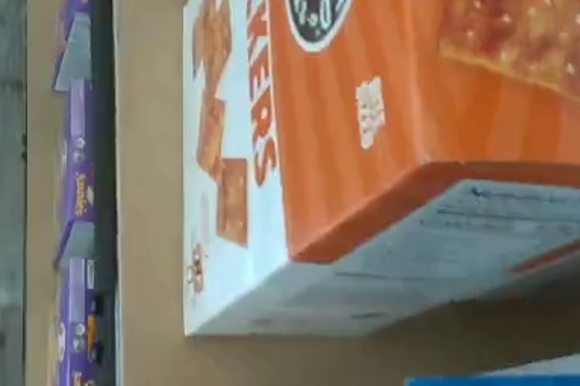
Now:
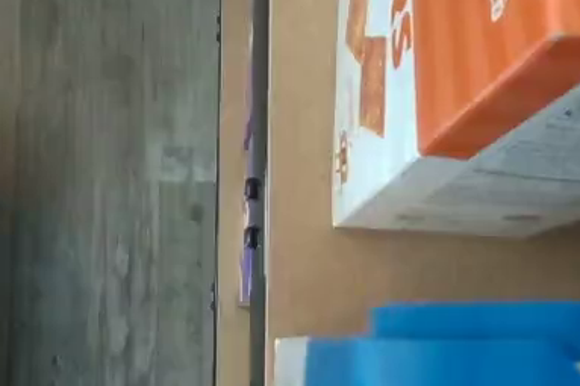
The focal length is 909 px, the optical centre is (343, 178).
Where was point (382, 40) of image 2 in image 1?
[243, 161]
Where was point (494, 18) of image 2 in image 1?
[364, 146]
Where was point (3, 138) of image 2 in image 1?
out of view
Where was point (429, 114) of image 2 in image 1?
[299, 224]
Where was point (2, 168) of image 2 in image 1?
out of view
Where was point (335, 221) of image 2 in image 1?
[187, 330]
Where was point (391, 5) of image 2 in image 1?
[252, 131]
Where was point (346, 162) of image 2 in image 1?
[200, 273]
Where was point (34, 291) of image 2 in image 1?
out of view
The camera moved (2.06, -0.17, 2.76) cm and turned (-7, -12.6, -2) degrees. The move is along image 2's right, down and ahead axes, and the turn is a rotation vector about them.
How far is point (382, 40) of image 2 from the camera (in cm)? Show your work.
In image 1: (243, 161)
Lens distortion: small
Corrected for the turn = (243, 161) rotated by (7, 12.6, 2) degrees = (447, 49)
Disparity in x = 447 - 382 = 65 px
Pixels from centre = 447 - 343 = 104 px
Depth = (focal length · move right - pixels from centre · move ahead) / disparity = (909 · 2.06 - 104 · 2.76) / 65 = (1872.54 - 287.04) / 65 = 1585.5 / 65 = 24.4 cm
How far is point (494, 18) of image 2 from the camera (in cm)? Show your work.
In image 1: (364, 146)
Lens distortion: small
Corrected for the turn = (364, 146) rotated by (7, 12.6, 2) degrees = (573, 35)
Disparity in x = 573 - 494 = 79 px
Pixels from centre = 573 - 343 = 230 px
Depth = (focal length · move right - pixels from centre · move ahead) / disparity = (909 · 2.06 - 230 · 2.76) / 79 = (1872.54 - 634.8) / 79 = 1237.74 / 79 = 15.7 cm
